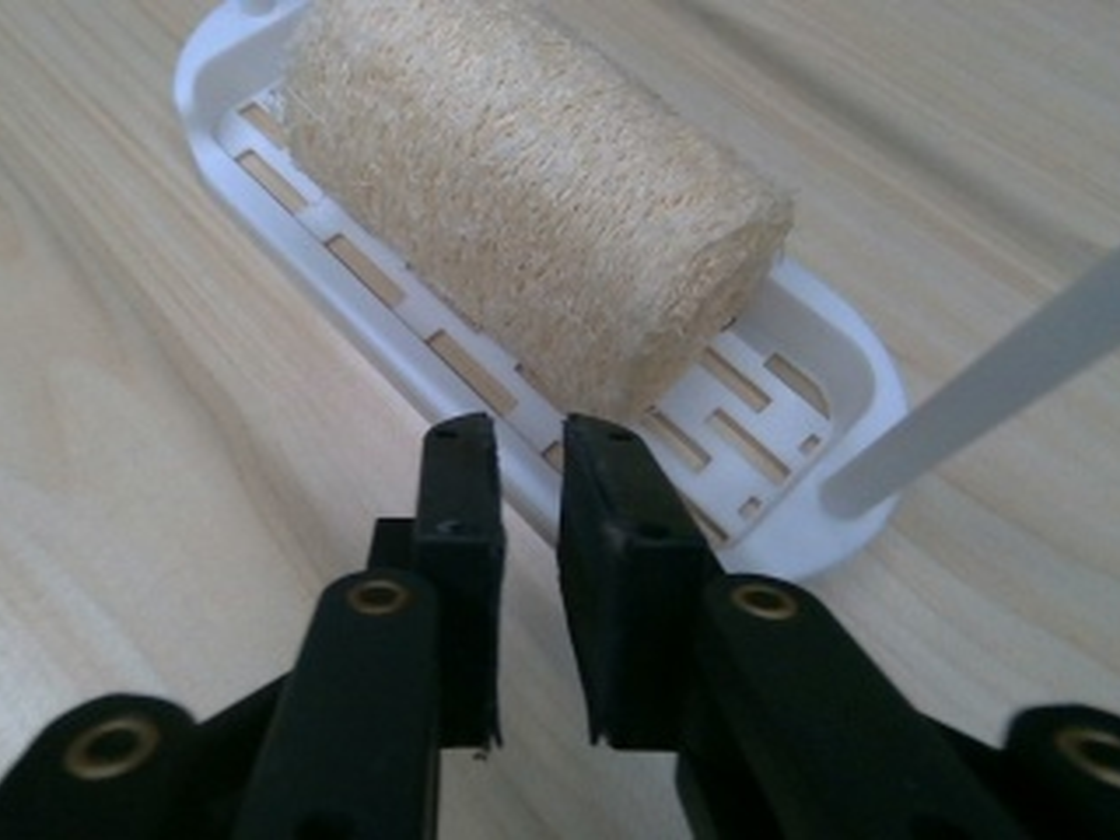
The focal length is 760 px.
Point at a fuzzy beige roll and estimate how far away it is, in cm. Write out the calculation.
Position in the image: (589, 225)
Edge pixels: (429, 279), (603, 60)
Size in the image = √((603 - 429)² + (279 - 60)²) = 280 px
Real size ≈ 4.3 cm
Distance from the camera = focal length · real size / size in the image = 760 · 4.3 / 280 = 11.7 cm
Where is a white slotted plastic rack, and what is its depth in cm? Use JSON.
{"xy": [789, 397], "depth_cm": 14.4}
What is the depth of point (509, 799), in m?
0.117
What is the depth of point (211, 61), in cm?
16.2
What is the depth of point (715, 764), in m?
0.067
